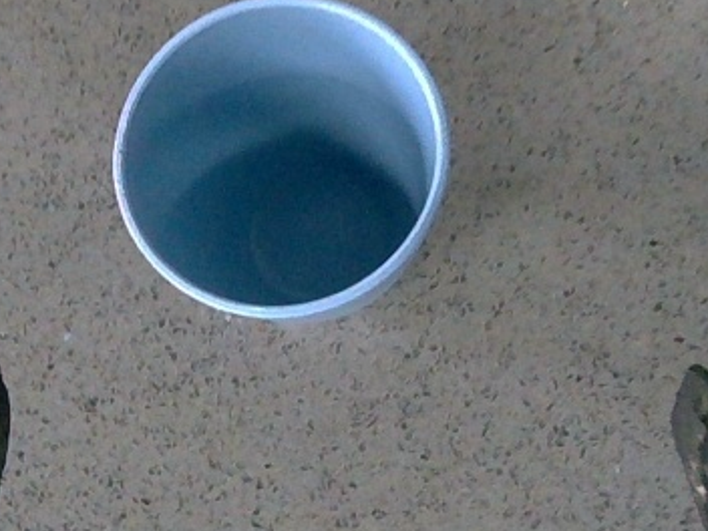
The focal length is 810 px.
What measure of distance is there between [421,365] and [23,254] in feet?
0.503

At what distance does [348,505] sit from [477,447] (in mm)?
47

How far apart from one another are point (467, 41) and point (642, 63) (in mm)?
62

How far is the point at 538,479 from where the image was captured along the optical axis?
27.2 cm

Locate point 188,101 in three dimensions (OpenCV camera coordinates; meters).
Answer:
(-0.045, -0.044, 0.212)

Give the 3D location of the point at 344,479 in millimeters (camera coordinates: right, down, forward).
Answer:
(-4, 72, 274)

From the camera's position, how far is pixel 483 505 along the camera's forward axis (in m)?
0.271

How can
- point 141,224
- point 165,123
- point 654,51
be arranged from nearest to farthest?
point 141,224 < point 165,123 < point 654,51

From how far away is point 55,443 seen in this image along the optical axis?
28.0cm

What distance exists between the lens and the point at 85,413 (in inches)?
11.06

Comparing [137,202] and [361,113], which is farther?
[361,113]

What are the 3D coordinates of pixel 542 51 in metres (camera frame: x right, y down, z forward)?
(0.068, -0.079, 0.300)

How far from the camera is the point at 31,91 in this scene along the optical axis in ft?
1.008

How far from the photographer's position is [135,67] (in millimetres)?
307

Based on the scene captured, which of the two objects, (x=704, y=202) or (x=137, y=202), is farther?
(x=704, y=202)

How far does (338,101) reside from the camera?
24.2cm

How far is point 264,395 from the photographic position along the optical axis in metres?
0.280

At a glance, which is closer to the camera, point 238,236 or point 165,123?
point 165,123

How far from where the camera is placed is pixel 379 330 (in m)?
0.283

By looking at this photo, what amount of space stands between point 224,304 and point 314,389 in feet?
0.350

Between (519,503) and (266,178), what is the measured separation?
0.136 metres

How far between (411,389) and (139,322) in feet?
0.325

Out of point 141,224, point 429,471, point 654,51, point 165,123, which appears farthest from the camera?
point 654,51
